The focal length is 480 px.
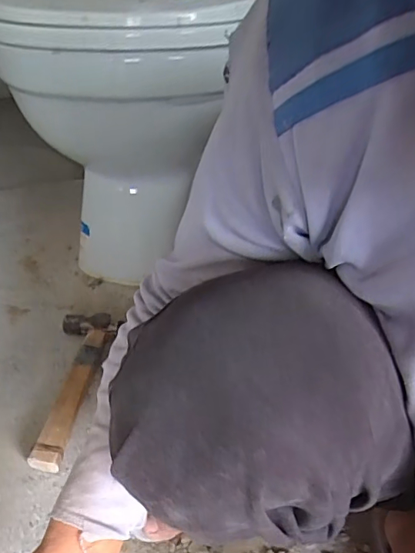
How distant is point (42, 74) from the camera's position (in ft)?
2.13

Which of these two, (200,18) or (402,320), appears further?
(200,18)

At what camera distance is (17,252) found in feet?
3.13

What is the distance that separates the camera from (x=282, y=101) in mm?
220

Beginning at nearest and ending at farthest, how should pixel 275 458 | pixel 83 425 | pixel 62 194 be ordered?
pixel 275 458 → pixel 83 425 → pixel 62 194

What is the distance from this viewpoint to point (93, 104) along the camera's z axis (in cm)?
67.1

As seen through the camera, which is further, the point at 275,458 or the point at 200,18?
the point at 200,18

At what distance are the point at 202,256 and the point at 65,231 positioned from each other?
0.78 meters

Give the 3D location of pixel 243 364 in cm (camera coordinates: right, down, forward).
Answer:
(1.3, 3.4, 17.7)

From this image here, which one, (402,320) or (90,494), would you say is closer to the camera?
(402,320)

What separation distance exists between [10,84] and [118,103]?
143mm

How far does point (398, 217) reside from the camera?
22.0 centimetres

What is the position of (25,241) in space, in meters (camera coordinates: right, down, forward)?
(-0.379, -0.064, 0.988)

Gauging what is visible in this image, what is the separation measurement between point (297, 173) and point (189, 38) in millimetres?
488

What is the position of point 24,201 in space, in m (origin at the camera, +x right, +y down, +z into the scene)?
(-0.432, -0.163, 1.137)

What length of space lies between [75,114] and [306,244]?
1.728 ft

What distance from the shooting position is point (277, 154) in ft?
0.76

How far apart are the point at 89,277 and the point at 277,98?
0.73 metres

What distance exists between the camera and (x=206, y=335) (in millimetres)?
188

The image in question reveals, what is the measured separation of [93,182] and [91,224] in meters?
0.08

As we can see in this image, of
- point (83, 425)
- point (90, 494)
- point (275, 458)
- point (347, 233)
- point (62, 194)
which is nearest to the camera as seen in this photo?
point (275, 458)

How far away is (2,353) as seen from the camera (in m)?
0.71

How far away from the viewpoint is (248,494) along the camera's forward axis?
16.9 cm
